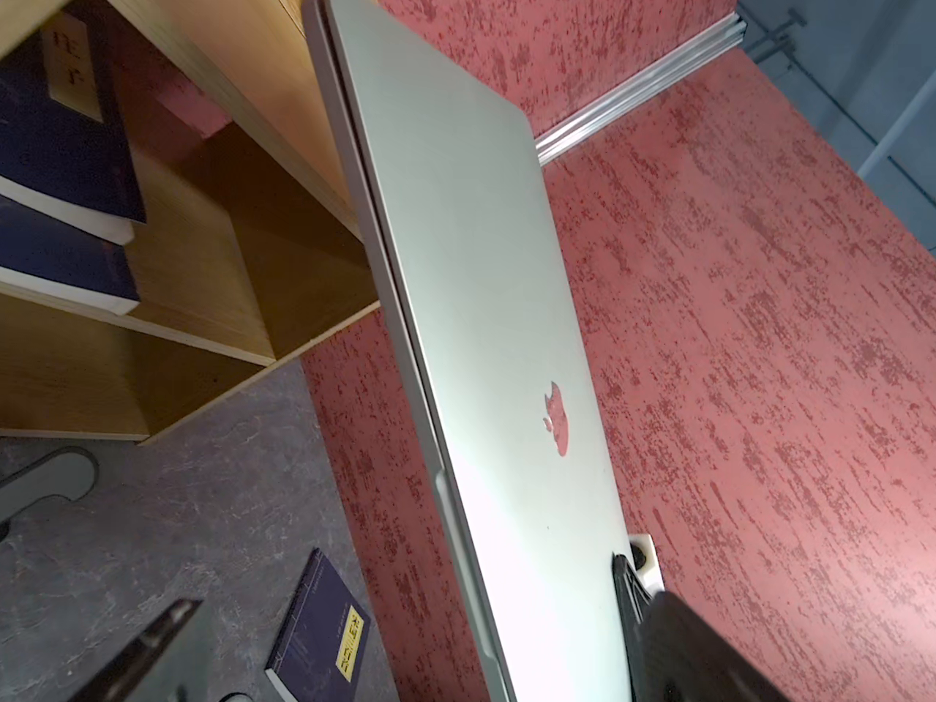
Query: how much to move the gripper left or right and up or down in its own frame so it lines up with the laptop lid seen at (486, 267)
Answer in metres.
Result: 0.024 metres right; 0.025 metres up
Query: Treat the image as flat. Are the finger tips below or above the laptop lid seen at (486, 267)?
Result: below
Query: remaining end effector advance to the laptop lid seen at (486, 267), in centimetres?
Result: 12.0 centimetres
